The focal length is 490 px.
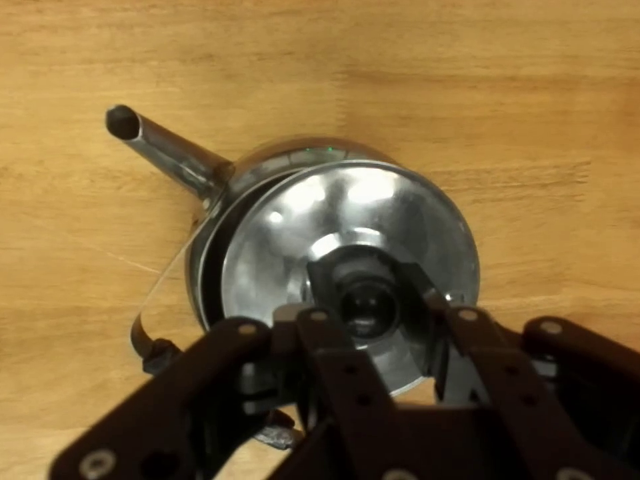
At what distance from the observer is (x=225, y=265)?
173 mm

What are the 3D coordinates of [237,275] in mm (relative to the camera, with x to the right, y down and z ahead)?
(-30, 13, 174)

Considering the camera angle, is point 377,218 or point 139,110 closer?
point 377,218

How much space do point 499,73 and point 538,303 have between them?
0.413 ft

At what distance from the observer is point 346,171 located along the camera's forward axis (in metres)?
0.171

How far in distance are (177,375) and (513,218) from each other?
216 millimetres

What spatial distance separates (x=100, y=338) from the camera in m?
0.259

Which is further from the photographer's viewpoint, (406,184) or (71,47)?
(71,47)

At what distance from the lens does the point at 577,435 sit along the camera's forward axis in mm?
81

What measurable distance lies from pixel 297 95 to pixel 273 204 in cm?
9.0

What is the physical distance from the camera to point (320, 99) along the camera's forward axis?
0.788 feet

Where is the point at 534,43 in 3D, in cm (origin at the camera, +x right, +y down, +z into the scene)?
(10.2, -9.5, 24.5)

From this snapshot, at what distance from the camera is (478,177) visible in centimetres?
25.9

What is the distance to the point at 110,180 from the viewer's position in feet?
0.783

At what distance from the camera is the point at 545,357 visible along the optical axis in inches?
4.79

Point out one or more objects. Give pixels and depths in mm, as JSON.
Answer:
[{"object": "kettle", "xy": [175, 157], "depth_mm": 180}, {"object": "silver lid", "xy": [282, 233], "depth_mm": 171}]

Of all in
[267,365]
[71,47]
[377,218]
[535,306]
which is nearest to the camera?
[267,365]

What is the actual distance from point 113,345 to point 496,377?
221mm
